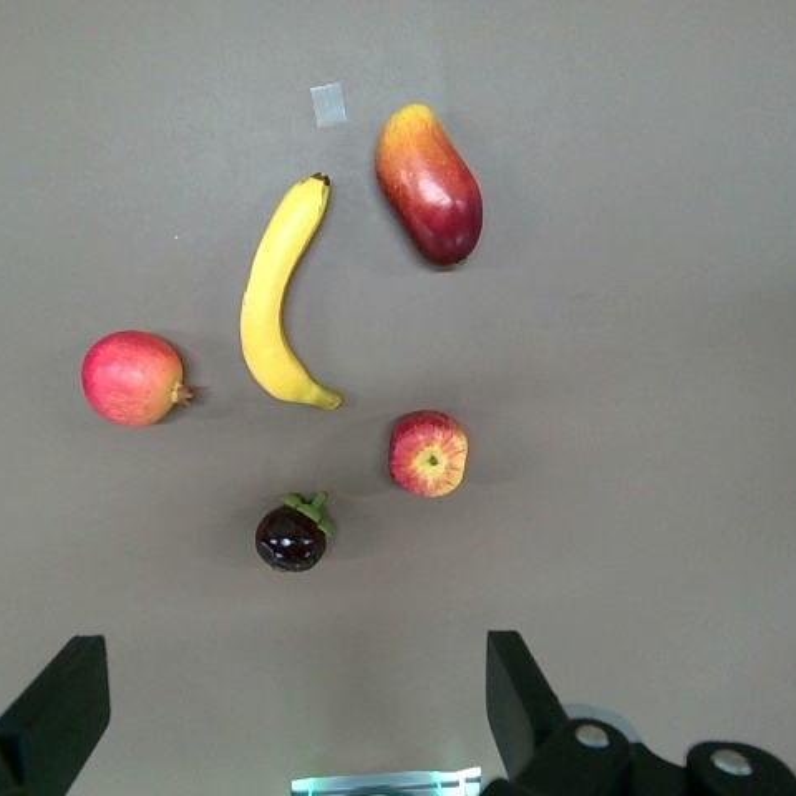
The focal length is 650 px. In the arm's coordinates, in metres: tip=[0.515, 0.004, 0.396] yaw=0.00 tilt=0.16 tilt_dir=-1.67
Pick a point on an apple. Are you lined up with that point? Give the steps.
Apple: at (430, 443)
Spot straight below the gripper: (336, 362)
Error right in the image: about 0.074 m
Error up in the image: about -0.055 m
Image right, in the arm's axes = (cos(yaw), sin(yaw)) = (cos(0.00), sin(0.00)) = (1.000, 0.000)
Image up, in the arm's axes = (-sin(yaw), cos(yaw)) = (0.000, 1.000)
Move = error right * image right + error up * image up = 0.074 * (1.000, 0.000) + (-0.055) * (0.000, 1.000) = (0.074, -0.055) m
New position = tip + move = (0.515, 0.004) + (0.074, -0.055) = (0.589, -0.051) m
Distance to move = sqrt(0.074^2 + (-0.055)^2) = 0.092 m
Lined up (within 0.02 m)? 0.092 >= 0.02, so no
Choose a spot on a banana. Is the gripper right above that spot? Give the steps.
Banana: at (272, 364)
Spot straight below the gripper: (336, 362)
Error right in the image: about -0.051 m
Error up in the image: about 0.006 m
Image right, in the arm's axes = (cos(yaw), sin(yaw)) = (cos(0.00), sin(0.00)) = (1.000, 0.000)
Image up, in the arm's axes = (-sin(yaw), cos(yaw)) = (0.000, 1.000)
Move = error right * image right + error up * image up = -0.051 * (1.000, 0.000) + 0.006 * (0.000, 1.000) = (-0.051, 0.006) m
New position = tip + move = (0.515, 0.004) + (-0.051, 0.006) = (0.464, 0.010) m
Distance to move = sqrt((-0.051)^2 + 0.006^2) = 0.051 m
Lined up (within 0.02 m)? 0.051 >= 0.02, so no
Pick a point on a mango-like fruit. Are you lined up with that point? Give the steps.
Mango-like fruit: at (430, 189)
Spot straight below the gripper: (336, 362)
Error right in the image: about 0.073 m
Error up in the image: about 0.138 m
Image right, in the arm's axes = (cos(yaw), sin(yaw)) = (cos(0.00), sin(0.00)) = (1.000, 0.000)
Image up, in the arm's axes = (-sin(yaw), cos(yaw)) = (0.000, 1.000)
Move = error right * image right + error up * image up = 0.073 * (1.000, 0.000) + 0.138 * (0.000, 1.000) = (0.073, 0.138) m
New position = tip + move = (0.515, 0.004) + (0.073, 0.138) = (0.588, 0.142) m
Distance to move = sqrt(0.073^2 + 0.138^2) = 0.156 m
Lined up (within 0.02 m)? 0.156 >= 0.02, so no
